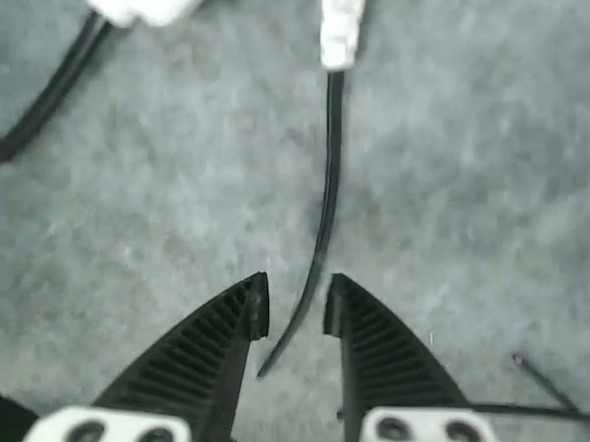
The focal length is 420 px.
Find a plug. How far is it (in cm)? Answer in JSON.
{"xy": [338, 38], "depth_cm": 11.1}
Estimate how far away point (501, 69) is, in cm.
11.5
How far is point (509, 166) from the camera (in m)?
0.130
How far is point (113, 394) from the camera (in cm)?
8.1
